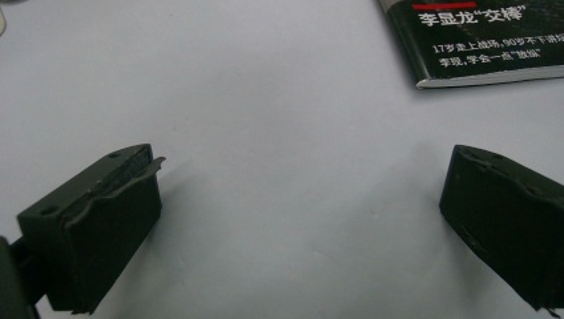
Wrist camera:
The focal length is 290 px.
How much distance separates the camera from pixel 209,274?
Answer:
Roughly 0.09 meters.
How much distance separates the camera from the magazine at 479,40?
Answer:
Roughly 0.12 meters.
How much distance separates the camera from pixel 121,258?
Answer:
Roughly 0.07 meters.
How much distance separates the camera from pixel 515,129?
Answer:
Roughly 0.11 meters.
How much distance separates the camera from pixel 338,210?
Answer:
Roughly 0.10 meters.
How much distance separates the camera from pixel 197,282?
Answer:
Roughly 0.09 meters.
